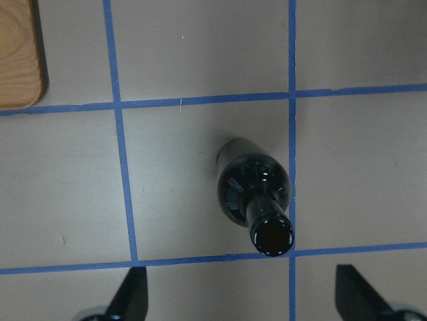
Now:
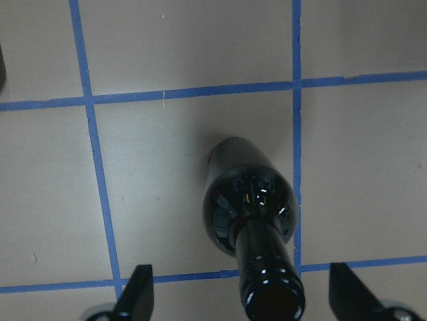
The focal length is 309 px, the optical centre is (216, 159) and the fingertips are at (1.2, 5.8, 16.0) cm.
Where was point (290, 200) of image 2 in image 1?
[286, 184]
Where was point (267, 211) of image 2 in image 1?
[268, 186]
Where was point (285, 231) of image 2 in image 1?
[281, 205]
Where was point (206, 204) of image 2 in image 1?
[220, 186]
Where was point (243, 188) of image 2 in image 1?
[249, 171]
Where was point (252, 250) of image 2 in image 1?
[257, 207]
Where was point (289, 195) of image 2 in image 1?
[285, 180]
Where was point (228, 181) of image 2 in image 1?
[237, 167]
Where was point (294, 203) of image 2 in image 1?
[289, 187]
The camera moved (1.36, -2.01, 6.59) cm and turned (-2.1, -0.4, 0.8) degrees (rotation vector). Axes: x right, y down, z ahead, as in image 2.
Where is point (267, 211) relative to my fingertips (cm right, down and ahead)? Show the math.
Same point in image 1: (268, 186)
Lens distortion: small
Without the rotation = (268, 186) rotated by (2.1, 0.4, -0.8) degrees = (270, 174)
Disparity in y = 174 − 211 = -37 px
Pixels from centre = 174 − 159 = 15 px
Depth = (focal length × move down − pixels from centre × move ahead) / disparity = (309 × (-2.01) − 15 × 6.59) / (-37) = (-621.09 − 98.85) / (-37) = -719.94 / (-37) = 19.5 cm
Right of the camera = (x − centre x) × depth / focal length = (267 − 216) × 19.5 / 309 = 3.2 cm
Down from the camera = (y − centre y) × depth / focal length = (211 − 159) × 19.5 / 309 = 3.3 cm
Offset = (right, down, depth) − fingertips = (3.2, 3.3, 19.5) − (1.2, 5.8, 16.0) = (2.0, -2.5, 3.5) cm
Would the fingertips close on that exact spot? no
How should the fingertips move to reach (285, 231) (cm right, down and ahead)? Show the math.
Same point in image 1: (281, 205)
Lens distortion: small
Without the rotation = (281, 205) rotated by (2.1, 0.4, -0.8) degrees = (283, 193)
Disparity in y = 193 − 231 = -38 px
Pixels from centre = 193 − 159 = 34 px
Depth = (focal length × move down − pixels from centre × move ahead) / disparity = (309 × (-2.01) − 34 × 6.59) / (-38) = (-621.09 − 224.06) / (-38) = -845.15 / (-38) = 22.2 cm
Right of the camera = (x − centre x) × depth / focal length = (285 − 216) × 22.2 / 309 = 5.0 cm
Down from the camera = (y − centre y) × depth / focal length = (231 − 159) × 22.2 / 309 = 5.2 cm
Offset = (right, down, depth) − fingertips = (5.0, 5.2, 22.2) − (1.2, 5.8, 16.0) = (3.8, -0.6, 6.2) cm
Would the fingertips close on that exact spot? no
